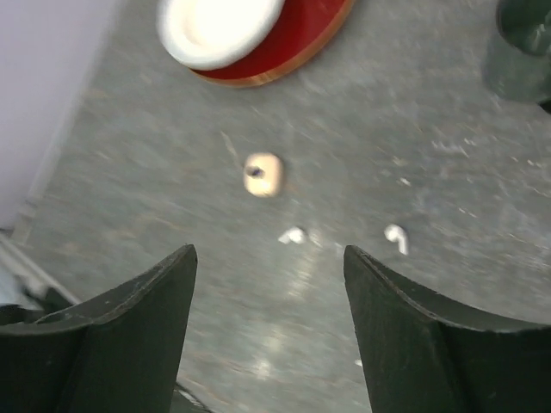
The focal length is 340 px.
(1) In the camera's image, would moving the dark mug straight to the left head it toward the white stemmed earbud at (394, 232)?
Solution: yes
(2) If a scanner read the photo column by column starting from the left, which would it reach first: the dark mug or the white stemmed earbud at (394, 232)?
Solution: the white stemmed earbud
(3) Tearing strips off a print of this image starting at its bottom, which of the white stemmed earbud at (394, 232) or the dark mug is torn away first?
Solution: the white stemmed earbud
